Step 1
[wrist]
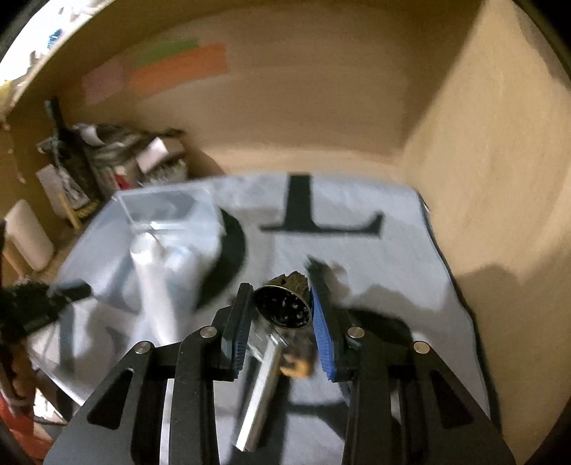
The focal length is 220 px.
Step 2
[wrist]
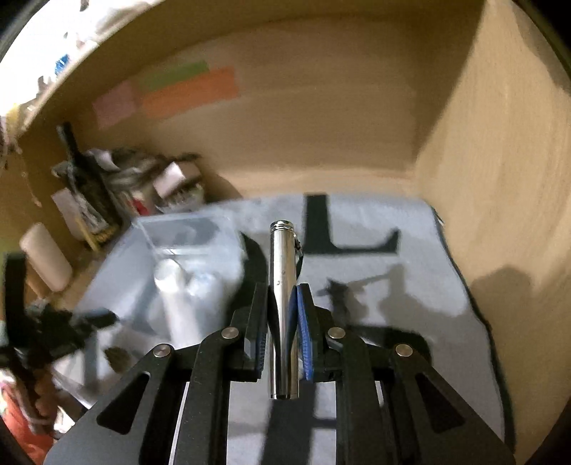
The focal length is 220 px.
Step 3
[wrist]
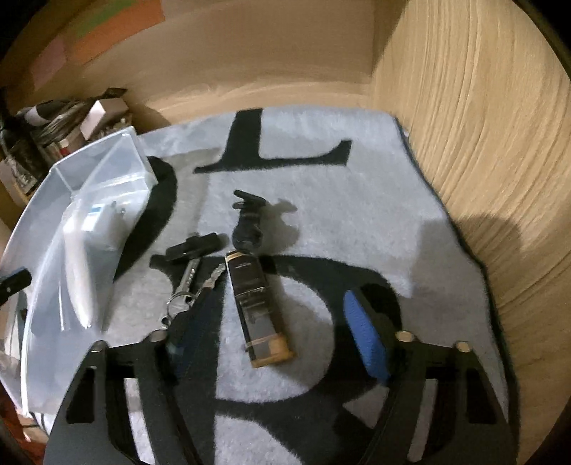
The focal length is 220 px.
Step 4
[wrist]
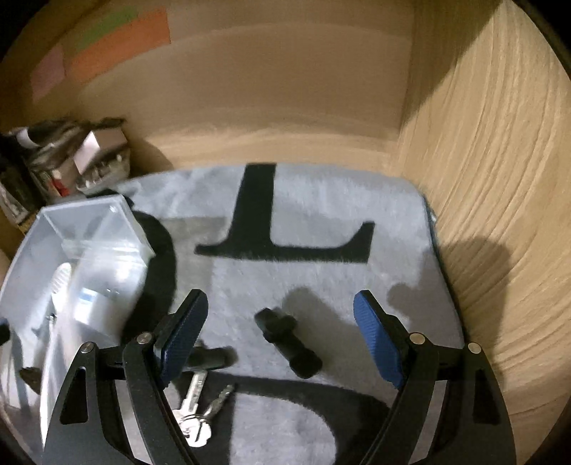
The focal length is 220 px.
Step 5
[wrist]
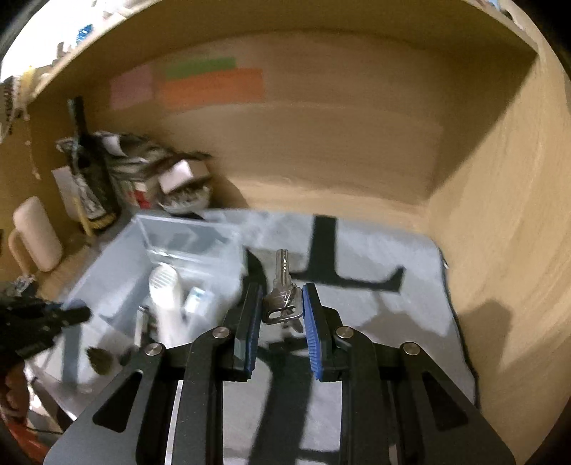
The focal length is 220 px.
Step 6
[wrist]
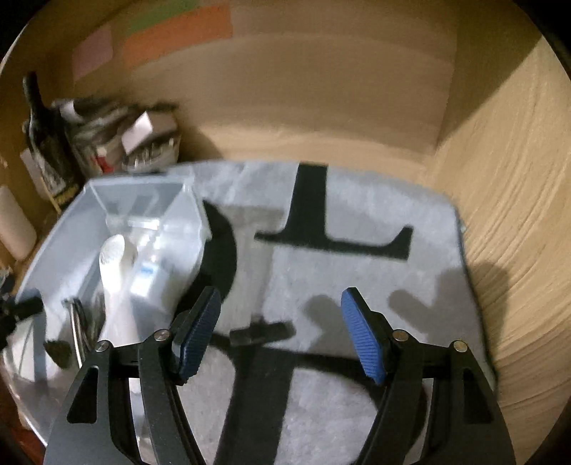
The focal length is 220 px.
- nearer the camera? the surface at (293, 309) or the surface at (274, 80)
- the surface at (293, 309)
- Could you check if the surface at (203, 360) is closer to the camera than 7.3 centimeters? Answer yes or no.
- no
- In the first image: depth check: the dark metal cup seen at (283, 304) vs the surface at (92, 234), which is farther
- the surface at (92, 234)
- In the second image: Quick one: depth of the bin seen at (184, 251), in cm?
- approximately 30.5 centimeters
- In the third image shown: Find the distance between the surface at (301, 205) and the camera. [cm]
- approximately 17.7 centimeters
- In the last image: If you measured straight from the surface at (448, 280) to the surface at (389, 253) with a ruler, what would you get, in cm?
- approximately 7.5 centimeters
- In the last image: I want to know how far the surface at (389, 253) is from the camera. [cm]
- approximately 20.5 centimeters
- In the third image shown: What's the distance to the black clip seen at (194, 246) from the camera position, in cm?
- approximately 15.8 centimeters
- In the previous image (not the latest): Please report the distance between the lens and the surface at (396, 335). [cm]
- approximately 20.5 centimeters
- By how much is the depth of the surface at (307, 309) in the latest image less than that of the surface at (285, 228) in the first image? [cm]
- 11.4 centimeters
